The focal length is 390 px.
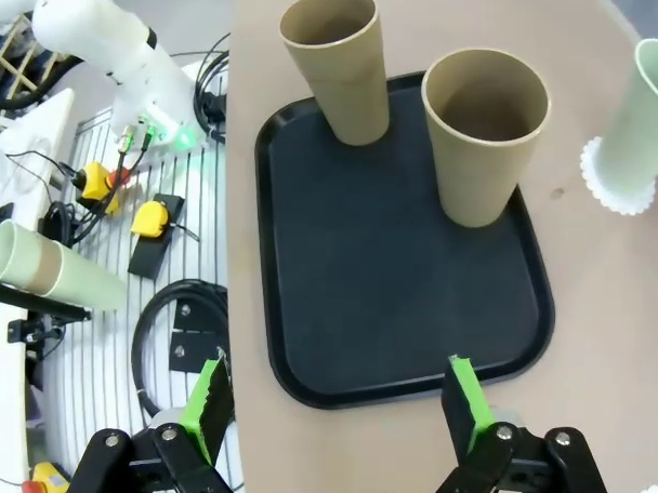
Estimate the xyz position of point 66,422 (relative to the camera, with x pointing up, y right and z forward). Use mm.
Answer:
(-322, -487, 560)

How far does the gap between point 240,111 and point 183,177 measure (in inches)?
9.12

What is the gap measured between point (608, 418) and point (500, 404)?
0.368 ft

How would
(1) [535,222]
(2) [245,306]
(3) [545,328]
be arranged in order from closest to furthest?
(3) [545,328] < (1) [535,222] < (2) [245,306]

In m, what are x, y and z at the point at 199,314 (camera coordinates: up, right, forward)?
(-0.098, -0.189, 0.547)

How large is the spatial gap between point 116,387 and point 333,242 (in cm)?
46.2

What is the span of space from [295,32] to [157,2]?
2841 millimetres

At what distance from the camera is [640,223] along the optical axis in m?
0.32

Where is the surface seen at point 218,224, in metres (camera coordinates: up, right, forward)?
(0.036, -0.177, 0.609)

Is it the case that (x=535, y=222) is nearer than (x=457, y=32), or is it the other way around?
(x=535, y=222)

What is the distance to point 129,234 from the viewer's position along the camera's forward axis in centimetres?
65.3

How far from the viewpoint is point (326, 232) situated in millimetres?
394

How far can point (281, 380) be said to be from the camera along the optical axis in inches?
13.45

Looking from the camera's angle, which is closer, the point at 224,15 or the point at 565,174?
the point at 565,174

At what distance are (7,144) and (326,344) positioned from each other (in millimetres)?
1073

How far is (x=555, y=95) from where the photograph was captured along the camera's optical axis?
385mm

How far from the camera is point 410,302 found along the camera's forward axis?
35.0 cm

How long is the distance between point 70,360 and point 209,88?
581 mm

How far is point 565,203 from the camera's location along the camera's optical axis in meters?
0.34

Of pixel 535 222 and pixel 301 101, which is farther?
pixel 301 101

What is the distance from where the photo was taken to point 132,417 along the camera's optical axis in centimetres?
53.3

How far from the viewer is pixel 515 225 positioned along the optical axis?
34.7 centimetres

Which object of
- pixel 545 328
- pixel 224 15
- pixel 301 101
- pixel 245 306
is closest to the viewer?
pixel 545 328
